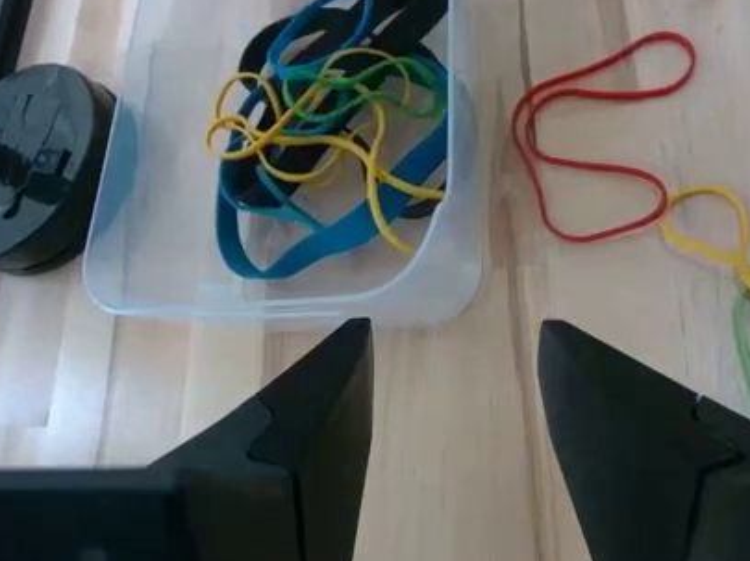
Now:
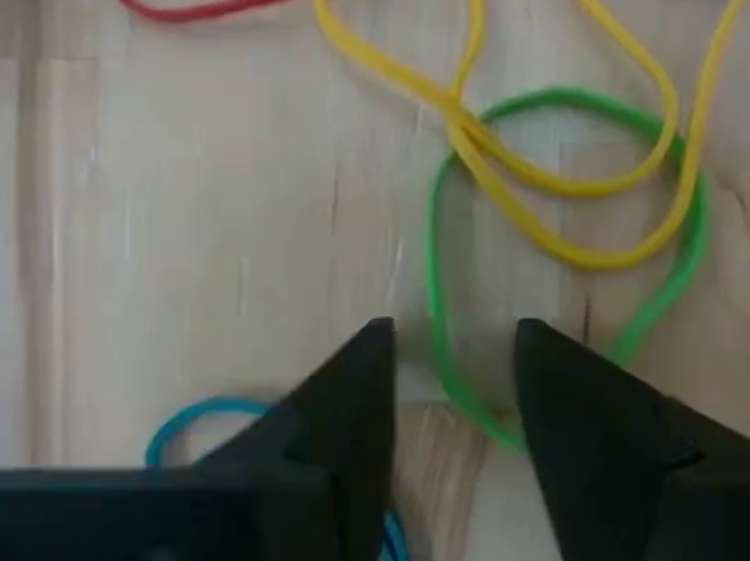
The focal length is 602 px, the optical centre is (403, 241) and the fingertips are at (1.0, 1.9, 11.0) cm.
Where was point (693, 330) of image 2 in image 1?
out of view
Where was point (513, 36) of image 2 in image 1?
out of view
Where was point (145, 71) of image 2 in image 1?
[572, 266]
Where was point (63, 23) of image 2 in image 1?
[526, 248]
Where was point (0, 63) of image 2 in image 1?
[499, 270]
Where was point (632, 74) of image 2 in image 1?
out of view
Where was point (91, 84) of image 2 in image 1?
[543, 275]
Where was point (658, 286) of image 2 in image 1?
out of view
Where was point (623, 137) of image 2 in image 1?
out of view
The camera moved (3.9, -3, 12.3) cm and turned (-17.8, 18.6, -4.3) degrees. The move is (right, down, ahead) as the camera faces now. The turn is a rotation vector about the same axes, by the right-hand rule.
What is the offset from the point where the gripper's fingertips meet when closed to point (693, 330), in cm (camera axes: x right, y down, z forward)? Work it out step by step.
In image 1: out of view, so can't triangulate
Depth ~ 10.9 cm
Right of the camera = (x - centre x) * depth / focal length = (693 - 403) * 10.9 / 602 = 5.3 cm
Down from the camera = (y - centre y) * depth / focal length = (330 - 241) * 10.9 / 602 = 1.6 cm
From the fingertips = (right, down, depth) - fingertips = (5.3, 1.6, 10.9) - (1.0, 1.9, 11.0) = (4.3, -0.3, -0.1) cm
Is that point where the fingertips would close? maybe
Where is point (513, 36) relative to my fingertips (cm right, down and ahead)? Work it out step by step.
In image 1: out of view, so can't triangulate
Depth ~ 11.1 cm
Right of the camera = (x - centre x) * depth / focal length = (513 - 403) * 11.1 / 602 = 2.0 cm
Down from the camera = (y - centre y) * depth / focal length = (36 - 241) * 11.1 / 602 = -3.8 cm
From the fingertips = (right, down, depth) - fingertips = (2.0, -3.8, 11.1) - (1.0, 1.9, 11.0) = (1.0, -5.7, 0.1) cm
Is that point where the fingertips would close? no
